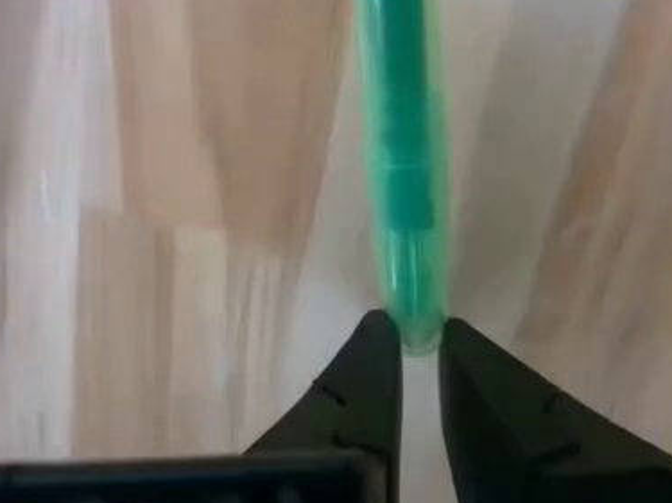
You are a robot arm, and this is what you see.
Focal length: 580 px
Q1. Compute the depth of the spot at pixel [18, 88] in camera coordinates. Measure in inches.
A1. ~4in

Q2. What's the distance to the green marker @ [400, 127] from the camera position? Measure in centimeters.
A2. ~10cm

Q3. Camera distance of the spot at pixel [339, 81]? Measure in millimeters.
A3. ~100mm

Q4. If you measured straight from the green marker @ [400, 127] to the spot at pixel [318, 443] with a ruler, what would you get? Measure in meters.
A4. ~0.06m

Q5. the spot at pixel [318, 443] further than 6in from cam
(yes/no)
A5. No

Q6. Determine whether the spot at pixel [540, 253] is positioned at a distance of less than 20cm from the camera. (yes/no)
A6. Yes

